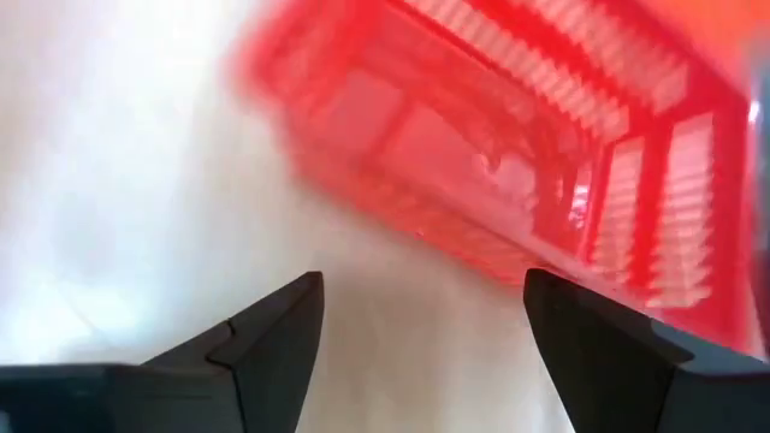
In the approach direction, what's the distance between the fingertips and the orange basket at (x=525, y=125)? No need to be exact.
That'd be 3in.
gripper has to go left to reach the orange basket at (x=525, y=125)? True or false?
false
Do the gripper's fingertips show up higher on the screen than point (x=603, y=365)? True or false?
True.
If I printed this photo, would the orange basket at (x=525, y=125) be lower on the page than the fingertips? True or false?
False.
